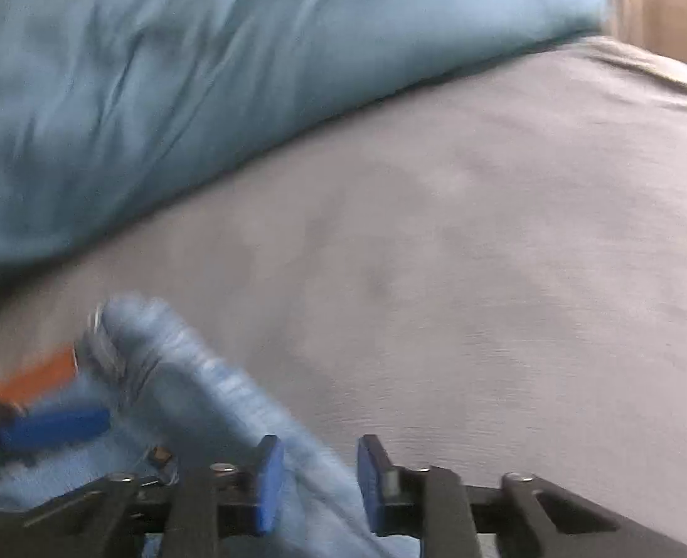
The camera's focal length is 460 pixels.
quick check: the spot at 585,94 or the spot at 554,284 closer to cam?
the spot at 554,284
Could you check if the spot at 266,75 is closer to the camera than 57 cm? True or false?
true
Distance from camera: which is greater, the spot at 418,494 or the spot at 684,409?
the spot at 684,409
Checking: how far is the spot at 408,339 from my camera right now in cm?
24.2 cm
